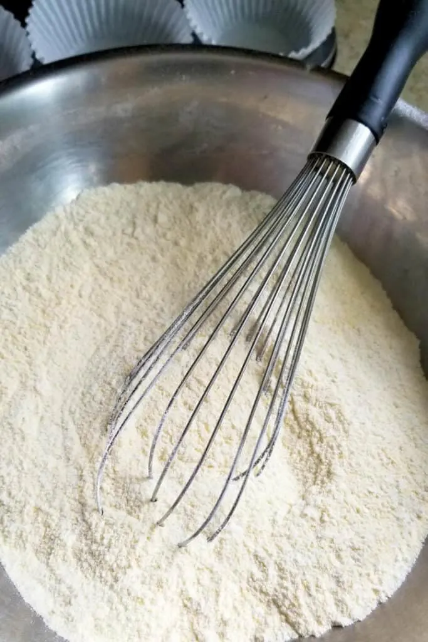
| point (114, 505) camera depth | 430 mm |
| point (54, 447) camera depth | 446 mm |
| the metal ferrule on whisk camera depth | 412 mm |
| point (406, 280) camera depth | 504 mm |
